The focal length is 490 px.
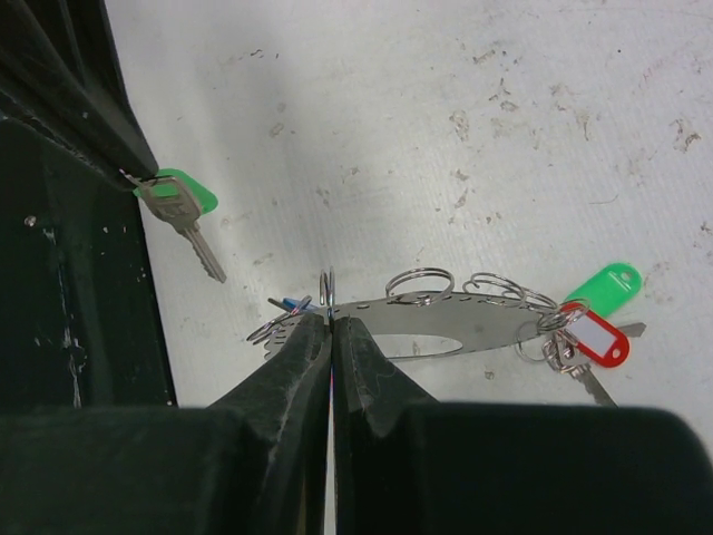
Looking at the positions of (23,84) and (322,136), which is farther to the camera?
(322,136)

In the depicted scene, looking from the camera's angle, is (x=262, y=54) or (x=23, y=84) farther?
(x=262, y=54)

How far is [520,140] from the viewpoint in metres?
0.309

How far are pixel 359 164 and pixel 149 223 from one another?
15.1 centimetres

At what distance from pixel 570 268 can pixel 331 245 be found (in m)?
0.147

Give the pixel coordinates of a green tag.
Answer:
[604, 284]

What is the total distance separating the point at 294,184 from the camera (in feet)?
1.058

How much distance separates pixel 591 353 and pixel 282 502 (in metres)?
0.267

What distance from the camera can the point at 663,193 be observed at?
29.4cm

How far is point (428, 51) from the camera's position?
32.7 cm

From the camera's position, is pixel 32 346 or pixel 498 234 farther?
pixel 32 346

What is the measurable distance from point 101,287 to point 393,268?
0.201 m

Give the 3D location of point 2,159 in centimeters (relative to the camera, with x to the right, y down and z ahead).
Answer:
(-26.6, -8.1, 35.1)

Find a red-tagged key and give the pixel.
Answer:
[597, 338]

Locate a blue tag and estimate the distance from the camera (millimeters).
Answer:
(293, 302), 307 millimeters

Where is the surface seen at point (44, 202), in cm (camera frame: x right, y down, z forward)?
(-22.7, -4.7, 34.2)

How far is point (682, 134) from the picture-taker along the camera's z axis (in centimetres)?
29.8

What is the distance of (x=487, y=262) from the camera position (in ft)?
0.982

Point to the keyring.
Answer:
(452,319)

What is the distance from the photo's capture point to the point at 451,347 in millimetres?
294

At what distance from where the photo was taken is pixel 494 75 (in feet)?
1.045
